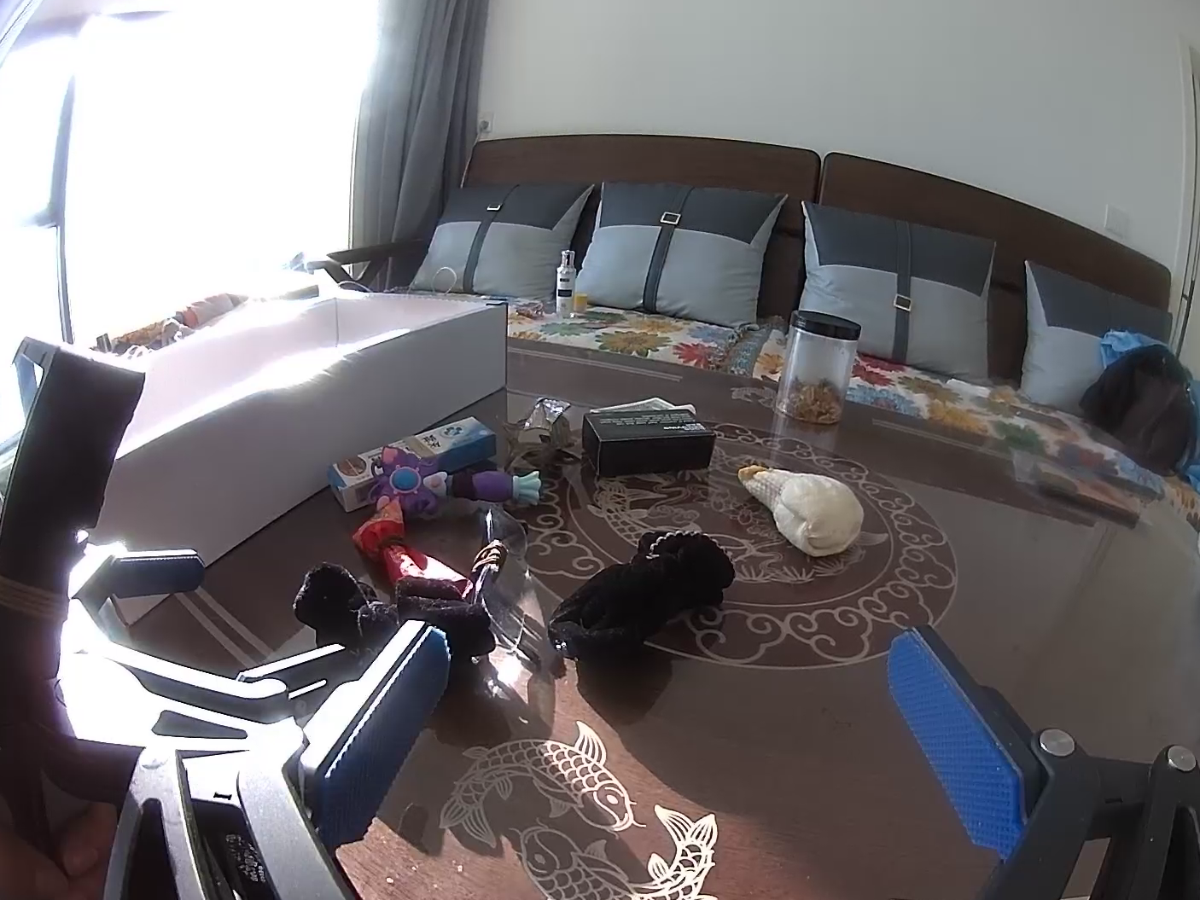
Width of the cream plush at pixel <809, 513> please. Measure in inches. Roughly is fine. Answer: 2 in.
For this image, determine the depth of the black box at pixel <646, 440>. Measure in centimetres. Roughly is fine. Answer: 42 cm.
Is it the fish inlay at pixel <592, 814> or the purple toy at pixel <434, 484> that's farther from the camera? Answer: The purple toy.
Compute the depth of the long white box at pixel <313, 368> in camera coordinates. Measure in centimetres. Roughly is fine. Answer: 32 cm.
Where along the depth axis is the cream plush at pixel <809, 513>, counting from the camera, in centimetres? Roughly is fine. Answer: 34 cm.
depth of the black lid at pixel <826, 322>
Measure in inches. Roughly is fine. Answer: 22 in.
